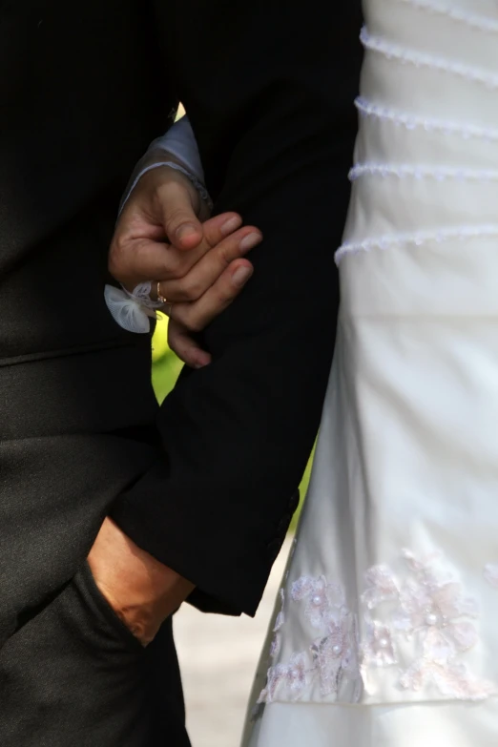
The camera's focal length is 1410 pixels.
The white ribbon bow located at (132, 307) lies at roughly 1.27m from the camera.
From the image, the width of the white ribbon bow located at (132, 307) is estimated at 0.05m.
